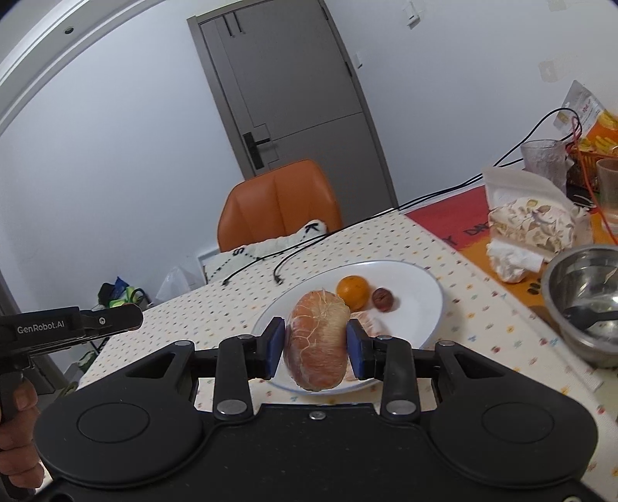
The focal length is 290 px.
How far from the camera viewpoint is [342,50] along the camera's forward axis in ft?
4.960

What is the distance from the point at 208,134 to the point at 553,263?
1.804 m

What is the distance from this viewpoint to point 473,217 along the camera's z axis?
1.524 feet

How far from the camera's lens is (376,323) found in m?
0.304

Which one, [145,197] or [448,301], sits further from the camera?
[145,197]

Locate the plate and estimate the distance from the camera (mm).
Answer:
[425, 294], 284 mm

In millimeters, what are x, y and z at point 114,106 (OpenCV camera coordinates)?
(-1357, -990, 1381)

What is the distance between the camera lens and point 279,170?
1.037 m

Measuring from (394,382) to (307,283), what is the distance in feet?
1.020

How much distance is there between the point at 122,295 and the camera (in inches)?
65.70

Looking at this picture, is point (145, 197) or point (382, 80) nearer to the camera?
point (382, 80)

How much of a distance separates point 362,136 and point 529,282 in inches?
65.36

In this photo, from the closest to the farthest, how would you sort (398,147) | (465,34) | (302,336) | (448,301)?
(302,336) < (448,301) < (465,34) < (398,147)

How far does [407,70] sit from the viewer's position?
1.044m

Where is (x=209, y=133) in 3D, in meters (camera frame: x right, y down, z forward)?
(-0.663, -0.751, 1.581)

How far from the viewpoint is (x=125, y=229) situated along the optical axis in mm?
1663

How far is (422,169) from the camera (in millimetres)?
1358

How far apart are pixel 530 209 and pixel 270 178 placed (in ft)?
2.956

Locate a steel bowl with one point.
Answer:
[583,301]
